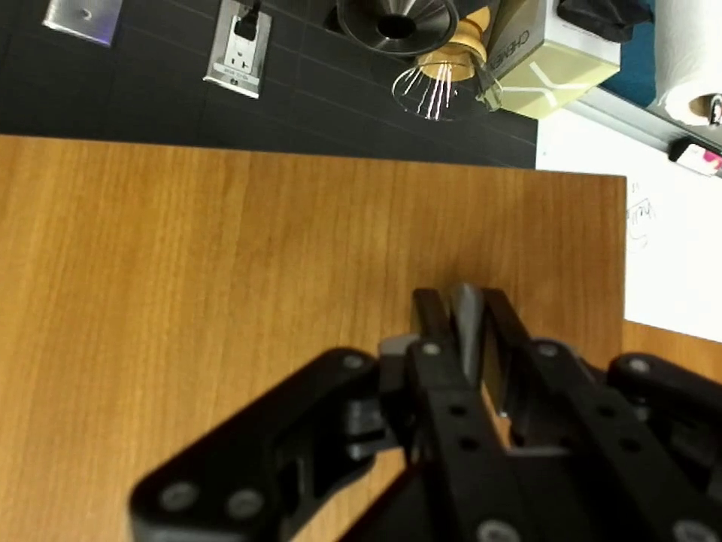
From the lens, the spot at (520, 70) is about 30.2 inches away.
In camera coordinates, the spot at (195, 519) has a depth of 3.1 inches.
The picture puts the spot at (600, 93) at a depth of 46.3 inches.
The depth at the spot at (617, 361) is 4.9 inches.
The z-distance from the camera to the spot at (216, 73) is 26.2 inches.
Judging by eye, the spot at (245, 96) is 26.9 inches from the camera.
